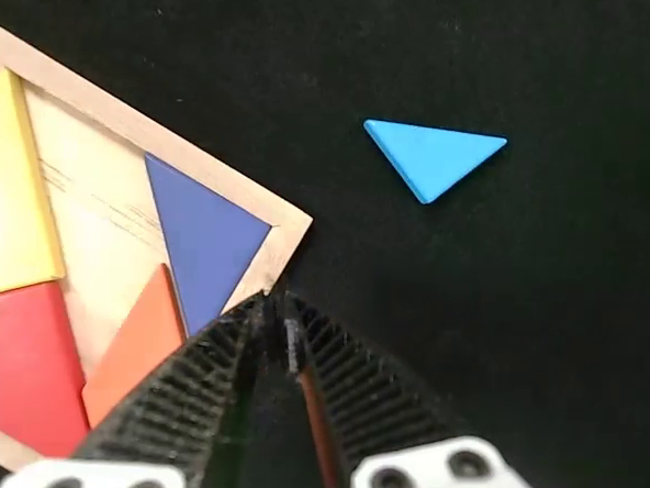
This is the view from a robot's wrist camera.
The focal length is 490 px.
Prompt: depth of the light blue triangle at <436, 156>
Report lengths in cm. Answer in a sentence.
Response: In this image, the depth of the light blue triangle at <436, 156> is roughly 16.1 centimetres.

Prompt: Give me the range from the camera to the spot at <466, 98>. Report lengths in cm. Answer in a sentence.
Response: The estimated depth of the spot at <466, 98> from the camera is 16.8 centimetres.

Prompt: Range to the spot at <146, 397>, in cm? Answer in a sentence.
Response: Measured from the camera, the spot at <146, 397> is 9.2 centimetres away.

